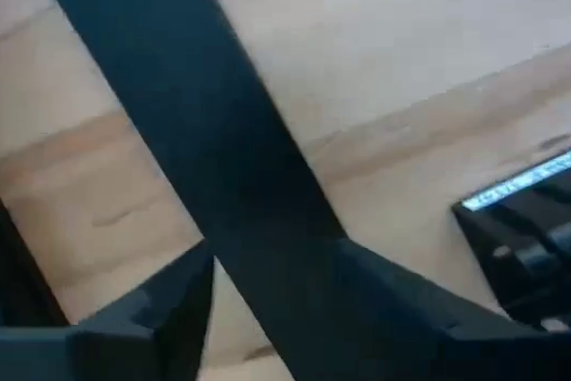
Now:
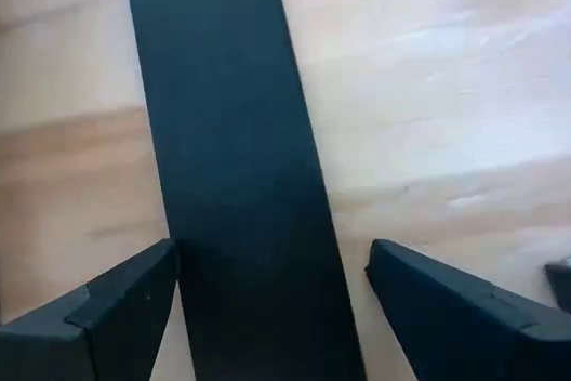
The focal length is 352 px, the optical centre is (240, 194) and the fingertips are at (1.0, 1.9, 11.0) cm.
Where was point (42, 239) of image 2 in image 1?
[66, 233]
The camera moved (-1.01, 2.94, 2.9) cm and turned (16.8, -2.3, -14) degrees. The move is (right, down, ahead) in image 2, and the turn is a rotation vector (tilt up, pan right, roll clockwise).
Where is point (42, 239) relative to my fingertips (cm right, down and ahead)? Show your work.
Same point in image 1: (66, 233)
Lens distortion: small
Without the rotation = (66, 233) rotated by (-16.8, 2.3, 14) degrees = (56, 296)
Disparity in y = 296 - 239 = 57 px
Pixels from centre = 296 - 194 = 102 px
Depth = (focal length * move down - pixels from centre * move ahead) / disparity = (352 * 2.94 - 102 * 2.9) / 57 = (1034.88 - 295.8) / 57 = 739.08 / 57 = 13.0 cm
Right of the camera = (x - centre x) * depth / focal length = (42 - 240) * 13.0 / 352 = -7.3 cm
Down from the camera = (y - centre y) * depth / focal length = (239 - 194) * 13.0 / 352 = 1.7 cm
Offset = (right, down, depth) - fingertips = (-7.3, 1.7, 13.0) - (1.0, 1.9, 11.0) = (-8.3, -0.2, 2.0) cm
Would closing now pinch that exact spot? no
